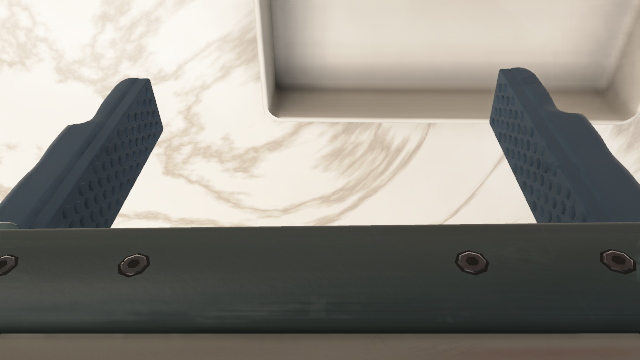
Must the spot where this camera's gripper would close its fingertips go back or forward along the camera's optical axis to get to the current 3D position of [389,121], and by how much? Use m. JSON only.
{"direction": "forward", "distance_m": 0.156}

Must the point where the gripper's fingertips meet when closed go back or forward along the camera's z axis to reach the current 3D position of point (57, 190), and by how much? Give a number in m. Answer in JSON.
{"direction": "back", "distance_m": 0.050}

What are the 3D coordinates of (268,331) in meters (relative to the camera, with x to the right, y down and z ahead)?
(-0.007, 0.020, 0.066)

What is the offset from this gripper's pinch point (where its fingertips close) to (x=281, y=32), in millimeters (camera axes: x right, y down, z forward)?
(-27, -72, 165)

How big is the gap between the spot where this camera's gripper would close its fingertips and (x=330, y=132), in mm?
216

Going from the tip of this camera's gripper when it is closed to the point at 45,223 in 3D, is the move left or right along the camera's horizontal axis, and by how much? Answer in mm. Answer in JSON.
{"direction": "left", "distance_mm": 59}

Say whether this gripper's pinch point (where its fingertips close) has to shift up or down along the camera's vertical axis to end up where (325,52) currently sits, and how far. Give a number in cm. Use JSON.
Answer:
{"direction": "up", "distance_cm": 6.1}

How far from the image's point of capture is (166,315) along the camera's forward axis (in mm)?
66

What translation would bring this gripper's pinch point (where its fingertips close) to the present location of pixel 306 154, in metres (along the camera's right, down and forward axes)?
(-0.012, 0.006, 0.229)

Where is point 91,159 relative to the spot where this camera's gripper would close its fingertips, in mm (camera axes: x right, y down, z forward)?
(-58, 21, -40)

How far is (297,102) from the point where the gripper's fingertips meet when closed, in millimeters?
174

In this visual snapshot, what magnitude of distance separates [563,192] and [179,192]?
35.7 centimetres

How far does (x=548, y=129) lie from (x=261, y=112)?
268mm

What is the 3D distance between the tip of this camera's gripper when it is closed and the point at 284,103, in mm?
174

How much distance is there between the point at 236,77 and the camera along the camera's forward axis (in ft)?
1.152

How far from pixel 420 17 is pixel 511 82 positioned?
18.9cm

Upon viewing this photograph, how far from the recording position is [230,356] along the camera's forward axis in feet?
0.197

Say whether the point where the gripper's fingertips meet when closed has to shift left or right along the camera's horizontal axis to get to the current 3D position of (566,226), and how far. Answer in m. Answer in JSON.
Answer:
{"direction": "right", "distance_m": 0.038}

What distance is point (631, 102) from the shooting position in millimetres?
312

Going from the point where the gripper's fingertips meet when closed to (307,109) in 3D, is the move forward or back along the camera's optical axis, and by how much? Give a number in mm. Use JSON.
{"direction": "forward", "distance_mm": 164}
